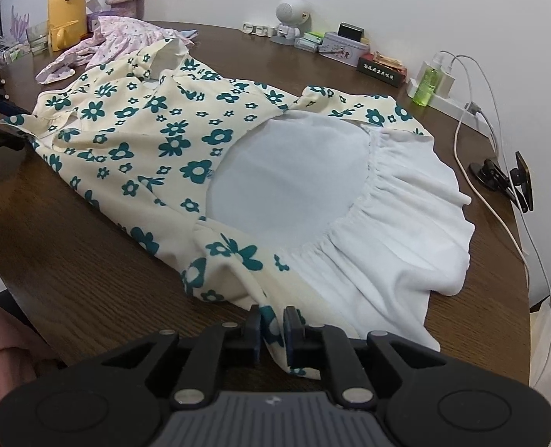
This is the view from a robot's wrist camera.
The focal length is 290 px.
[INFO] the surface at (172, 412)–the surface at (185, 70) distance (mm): 426
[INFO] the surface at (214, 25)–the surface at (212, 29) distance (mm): 88
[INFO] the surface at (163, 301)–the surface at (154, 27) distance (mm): 580
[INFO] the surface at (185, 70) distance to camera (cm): 36.5
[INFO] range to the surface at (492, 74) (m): 0.451
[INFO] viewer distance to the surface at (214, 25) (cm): 71.9
